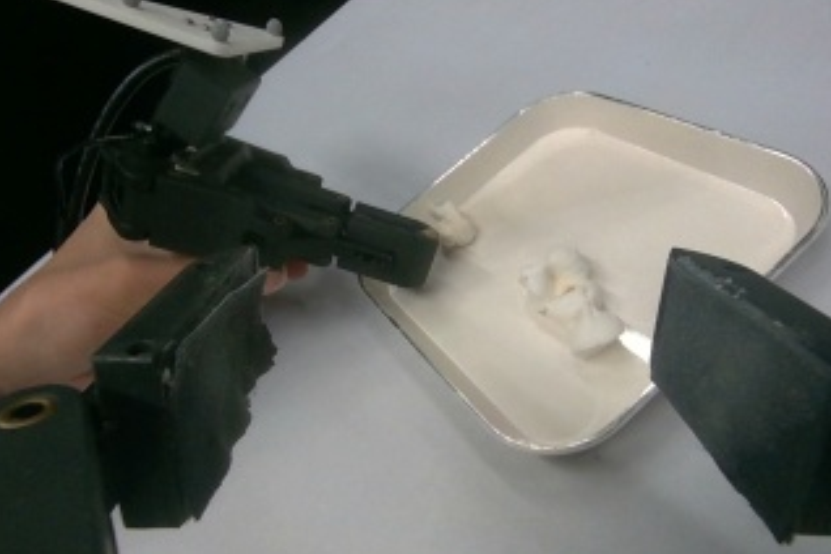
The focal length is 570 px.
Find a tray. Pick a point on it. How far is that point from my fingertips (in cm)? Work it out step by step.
Where the fingertips would meet: at (446, 297), depth ≈ 11.2 cm
Tray: at (604, 179), depth ≈ 26.5 cm
Forward = object depth - fingertip depth = 26.5 - 11.2 = 15.3 cm
Right of the fingertips ≈ 8.7 cm
Down from the fingertips ≈ -4.4 cm
Total distance = √(forward² + right² + down²) = √(15.3² + 8.7² + (-4.4)²) = 18.1 cm
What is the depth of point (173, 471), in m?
0.069
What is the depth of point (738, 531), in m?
0.162
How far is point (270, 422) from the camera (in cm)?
26.4
